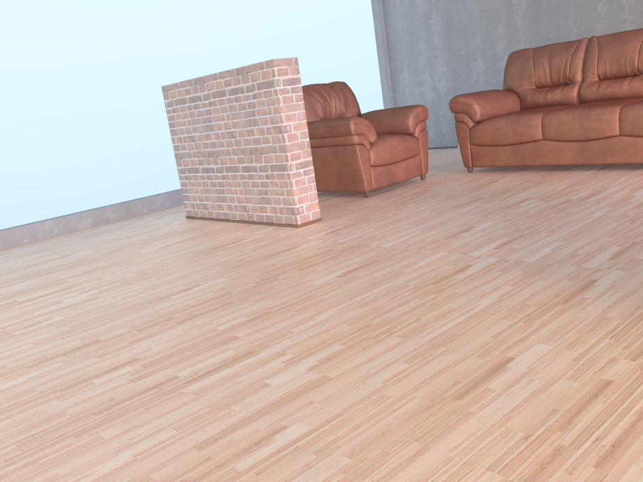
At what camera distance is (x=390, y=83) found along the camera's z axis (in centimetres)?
771

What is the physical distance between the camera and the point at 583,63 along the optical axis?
4.97 metres

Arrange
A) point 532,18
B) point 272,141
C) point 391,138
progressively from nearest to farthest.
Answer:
1. point 272,141
2. point 391,138
3. point 532,18

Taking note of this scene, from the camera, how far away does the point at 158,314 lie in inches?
101

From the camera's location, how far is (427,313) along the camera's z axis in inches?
84.2

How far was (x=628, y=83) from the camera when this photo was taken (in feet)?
15.2

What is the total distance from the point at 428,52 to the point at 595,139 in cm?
331

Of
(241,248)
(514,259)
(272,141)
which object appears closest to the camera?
(514,259)

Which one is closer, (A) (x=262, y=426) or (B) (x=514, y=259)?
(A) (x=262, y=426)

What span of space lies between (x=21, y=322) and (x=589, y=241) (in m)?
2.55

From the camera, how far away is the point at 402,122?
4.99 m

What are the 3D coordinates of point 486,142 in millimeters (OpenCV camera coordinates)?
(1331, -797, 4938)

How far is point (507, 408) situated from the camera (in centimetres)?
146

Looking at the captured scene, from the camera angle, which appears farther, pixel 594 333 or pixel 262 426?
pixel 594 333

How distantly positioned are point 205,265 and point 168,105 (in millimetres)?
1943

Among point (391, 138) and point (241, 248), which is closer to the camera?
point (241, 248)

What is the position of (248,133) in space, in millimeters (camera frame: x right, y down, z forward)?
(-483, -717, 4065)

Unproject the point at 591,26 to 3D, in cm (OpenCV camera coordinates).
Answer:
(256, -204, 580)

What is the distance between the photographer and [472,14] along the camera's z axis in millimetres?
6664

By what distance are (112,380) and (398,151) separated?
11.0 ft

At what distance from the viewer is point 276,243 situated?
3.57 metres

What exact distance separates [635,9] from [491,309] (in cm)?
468

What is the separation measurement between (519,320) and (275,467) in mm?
979
